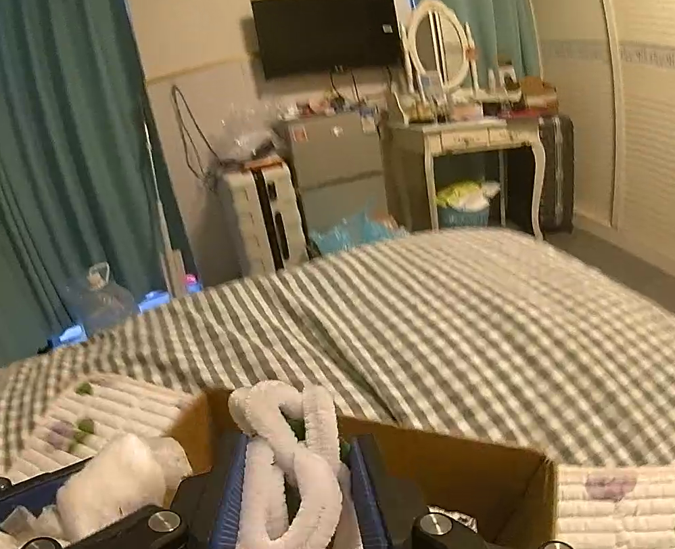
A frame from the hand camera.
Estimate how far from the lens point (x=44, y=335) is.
About 175.3 cm.
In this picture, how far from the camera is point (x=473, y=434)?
Point (x=473, y=434) sits about 32.2 cm away.
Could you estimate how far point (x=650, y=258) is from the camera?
It's 181.1 cm away.
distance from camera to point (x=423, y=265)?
Maybe 56.4 cm.
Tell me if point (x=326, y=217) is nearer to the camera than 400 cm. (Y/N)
Y
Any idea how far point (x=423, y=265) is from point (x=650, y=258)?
That's roughly 203.3 cm.
